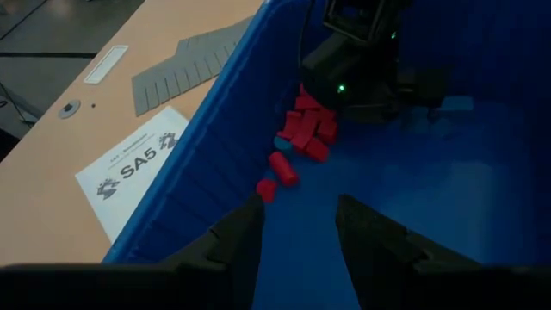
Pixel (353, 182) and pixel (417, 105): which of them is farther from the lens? Checking pixel (353, 182) against pixel (417, 105), the farther from the camera turns out to be pixel (353, 182).
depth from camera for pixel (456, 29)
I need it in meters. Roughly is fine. The camera's distance to pixel (456, 29) comes out to 0.38 metres.
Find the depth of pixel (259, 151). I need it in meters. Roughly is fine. Pixel (259, 151) sits 0.48 metres from the camera.
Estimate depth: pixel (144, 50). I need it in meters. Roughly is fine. Pixel (144, 50) lies at roughly 0.92 metres from the camera.
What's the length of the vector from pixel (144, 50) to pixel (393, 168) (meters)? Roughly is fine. As the crow flies, pixel (144, 50) to pixel (393, 168) is 0.87 metres.
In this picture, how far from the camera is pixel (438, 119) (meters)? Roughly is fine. Along the camera's viewing axis, pixel (438, 119) is 0.46 metres out.
